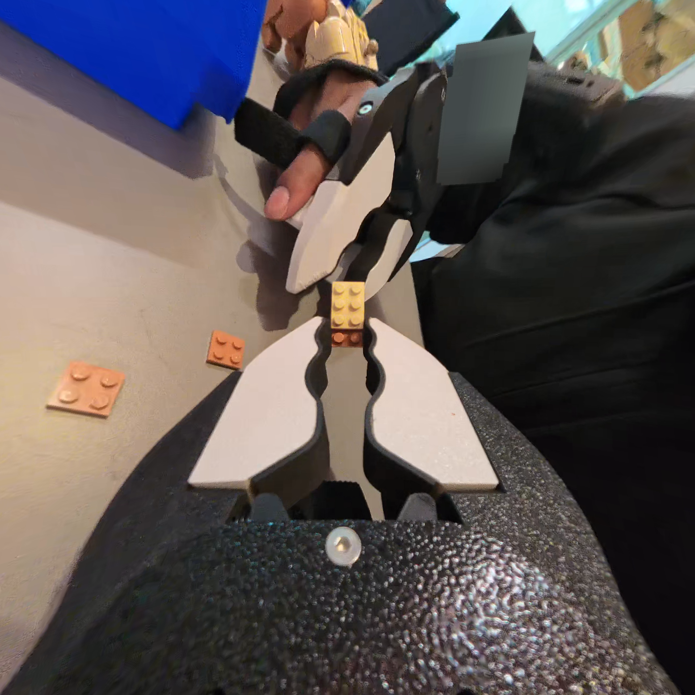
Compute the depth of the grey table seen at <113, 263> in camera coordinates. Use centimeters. Approximately 12.3 centimeters
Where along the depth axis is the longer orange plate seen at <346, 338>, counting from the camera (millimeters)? Approximately 143 millimeters
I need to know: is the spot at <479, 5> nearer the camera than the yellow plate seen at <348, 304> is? No
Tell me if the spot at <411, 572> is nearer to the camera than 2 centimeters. No
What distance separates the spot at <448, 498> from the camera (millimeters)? Approximately 61 millimeters
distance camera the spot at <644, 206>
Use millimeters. Approximately 231 millimeters
